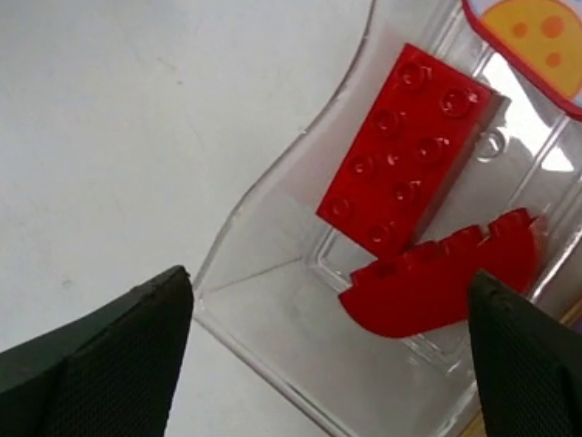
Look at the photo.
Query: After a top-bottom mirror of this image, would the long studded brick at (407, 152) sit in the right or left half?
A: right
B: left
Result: A
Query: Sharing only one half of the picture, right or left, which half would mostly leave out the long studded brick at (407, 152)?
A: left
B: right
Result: A
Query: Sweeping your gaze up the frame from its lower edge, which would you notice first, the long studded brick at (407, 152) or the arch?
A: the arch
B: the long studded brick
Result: A
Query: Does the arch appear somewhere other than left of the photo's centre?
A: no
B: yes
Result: B
